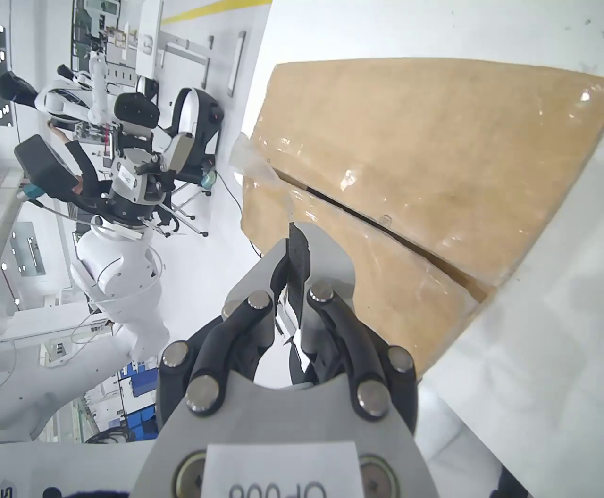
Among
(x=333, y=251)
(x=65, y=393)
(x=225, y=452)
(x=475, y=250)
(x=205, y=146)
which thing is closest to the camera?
(x=225, y=452)

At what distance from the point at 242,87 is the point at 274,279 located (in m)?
2.100

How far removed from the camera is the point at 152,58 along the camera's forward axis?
1429mm

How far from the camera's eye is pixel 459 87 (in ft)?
0.420

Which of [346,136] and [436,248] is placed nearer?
[436,248]

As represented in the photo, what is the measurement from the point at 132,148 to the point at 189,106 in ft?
6.296

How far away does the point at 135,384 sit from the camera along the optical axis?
15.064ft

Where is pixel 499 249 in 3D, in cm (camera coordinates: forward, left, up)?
(12.3, -11.8, -0.4)

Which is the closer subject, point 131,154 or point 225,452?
point 225,452

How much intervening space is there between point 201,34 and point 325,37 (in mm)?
2756

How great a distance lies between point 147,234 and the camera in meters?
0.335

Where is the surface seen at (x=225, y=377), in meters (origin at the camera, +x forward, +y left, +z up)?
(0.062, 0.019, -0.037)

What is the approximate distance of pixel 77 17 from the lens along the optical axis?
13.268 ft

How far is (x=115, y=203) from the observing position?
0.296 meters

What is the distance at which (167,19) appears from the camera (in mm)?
3092

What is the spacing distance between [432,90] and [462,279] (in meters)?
0.126

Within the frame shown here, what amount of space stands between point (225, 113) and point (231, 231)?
1049mm

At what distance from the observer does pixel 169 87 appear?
10.237ft

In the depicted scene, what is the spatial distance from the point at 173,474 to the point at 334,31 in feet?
1.826

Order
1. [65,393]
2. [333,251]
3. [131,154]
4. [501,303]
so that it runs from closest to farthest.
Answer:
[333,251] → [501,303] → [131,154] → [65,393]

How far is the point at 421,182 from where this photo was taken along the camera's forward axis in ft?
0.501

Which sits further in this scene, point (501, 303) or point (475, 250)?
point (501, 303)

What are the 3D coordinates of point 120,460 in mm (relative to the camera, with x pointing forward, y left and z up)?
(318, 266, -335)
